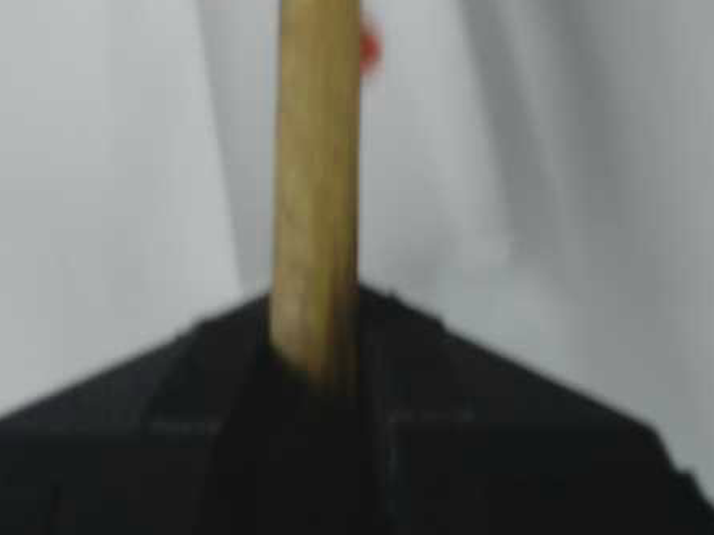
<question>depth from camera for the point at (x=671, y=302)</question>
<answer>~22.3 cm</answer>
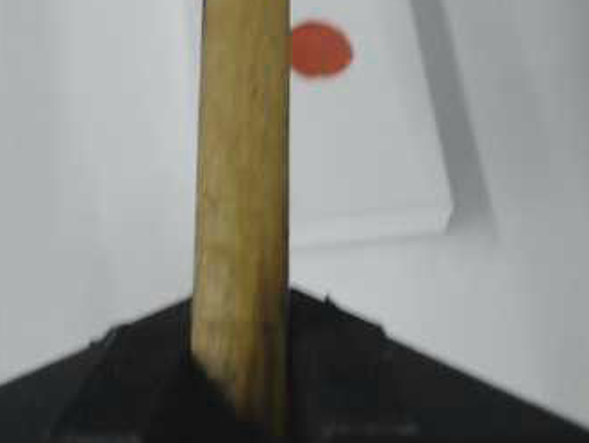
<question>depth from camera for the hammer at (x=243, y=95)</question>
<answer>~13.0 cm</answer>
